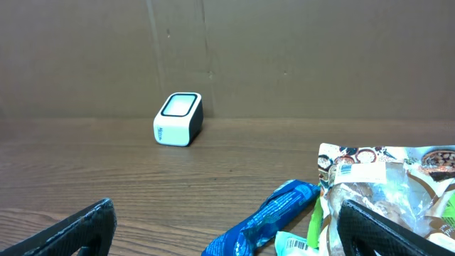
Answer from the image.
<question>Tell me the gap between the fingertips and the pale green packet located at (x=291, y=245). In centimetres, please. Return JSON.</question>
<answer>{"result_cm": 20.7}</answer>
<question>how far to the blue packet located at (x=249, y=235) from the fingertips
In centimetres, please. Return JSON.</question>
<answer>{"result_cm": 18.2}</answer>
